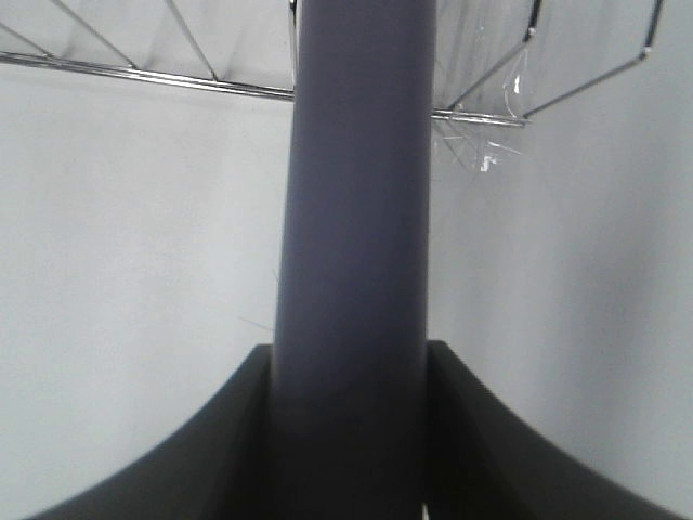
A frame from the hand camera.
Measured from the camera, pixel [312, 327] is 9.0 cm away.
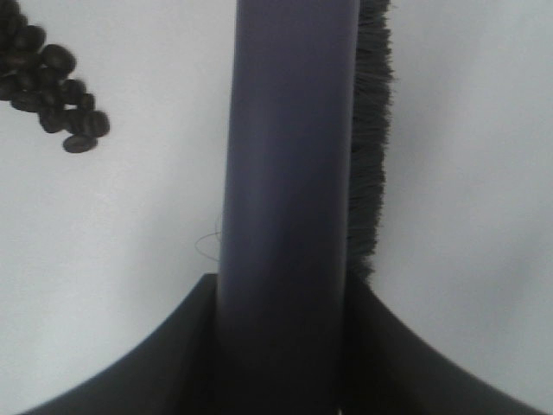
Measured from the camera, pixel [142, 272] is 17.4 cm away.
